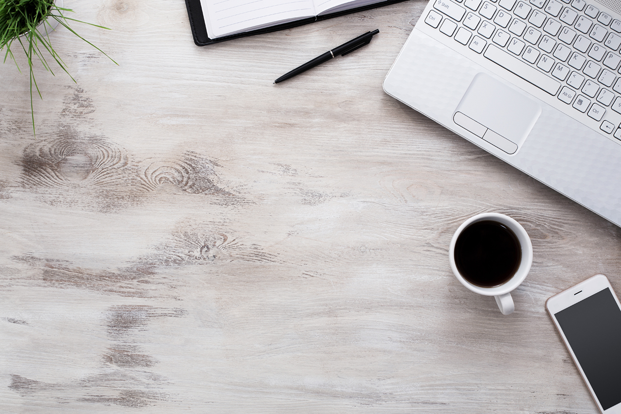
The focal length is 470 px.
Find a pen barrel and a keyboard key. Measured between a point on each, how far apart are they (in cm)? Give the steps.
Pen barrel: at (305, 66), depth ≈ 54.3 cm
Keyboard key: at (522, 70), depth ≈ 51.3 cm
Offset in the image plane ≈ 23.7 cm
Depth offset = 54.3 - 51.3 = 3.0 cm
Distance = √(offset in the image plane² + depth offset²) = √(23.7² + 3.0²) = 23.9 cm
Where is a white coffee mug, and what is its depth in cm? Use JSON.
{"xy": [518, 274], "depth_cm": 50.5}
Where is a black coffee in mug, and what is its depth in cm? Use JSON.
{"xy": [487, 254], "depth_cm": 53.3}
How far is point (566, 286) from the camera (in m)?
0.552
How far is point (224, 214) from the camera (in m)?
0.559
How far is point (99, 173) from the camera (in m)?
0.562
